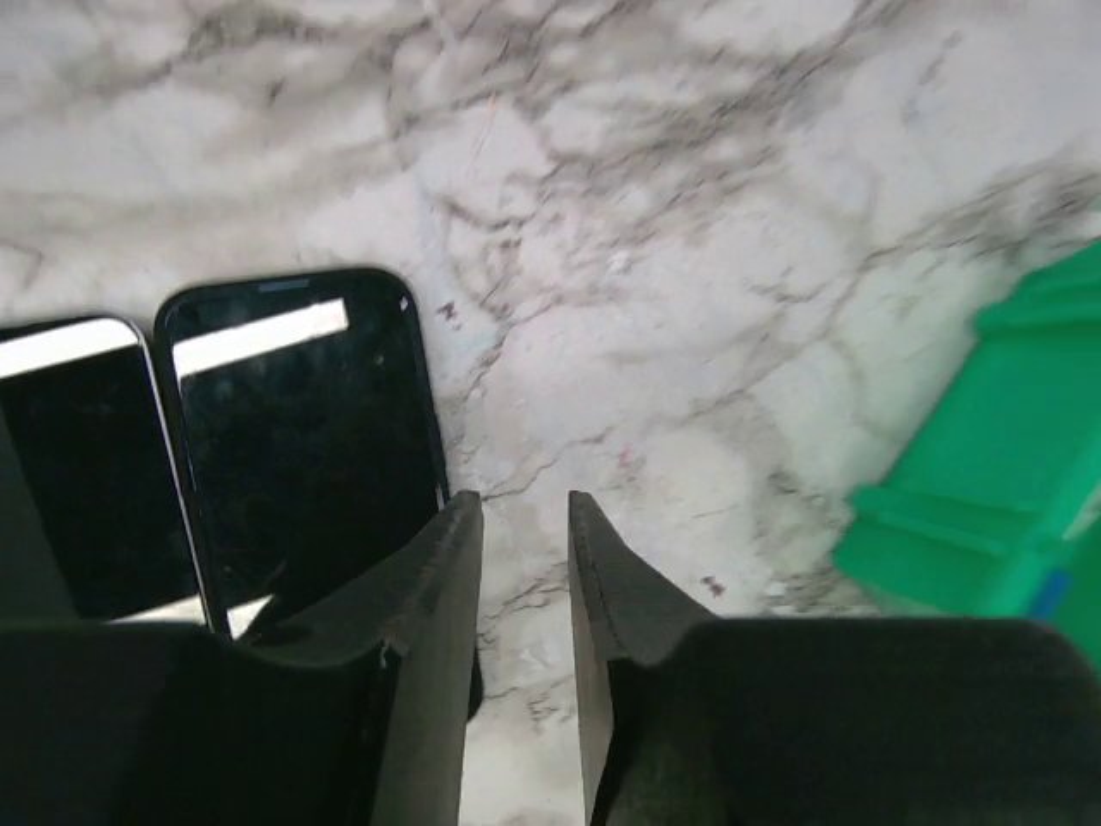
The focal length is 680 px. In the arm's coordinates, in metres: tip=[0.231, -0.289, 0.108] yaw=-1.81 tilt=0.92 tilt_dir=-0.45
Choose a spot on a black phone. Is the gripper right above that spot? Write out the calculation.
Black phone: pixel (296, 388)
Where the gripper would land: (471, 480)
Offset right in the image ≈ -0.056 m
Offset up in the image ≈ 0.030 m
Image right, in the arm's axes = (cos(yaw), sin(yaw)) = (cos(-1.81), sin(-1.81)) = (-0.237, -0.972)
Image up, in the arm's axes = (-sin(yaw), cos(yaw)) = (0.972, -0.237)
Move = offset right × image right + offset up × image up = -0.056 × (-0.237, -0.972) + 0.030 × (0.972, -0.237) = (0.042, 0.047) m
Target = tip + move = (0.231, -0.289) + (0.042, 0.047) = (0.273, -0.242) m
Length of the move = √(0.042² + 0.047²) = 0.063 m
Lined up (within 0.02 m)? 0.063 ≥ 0.02, so no
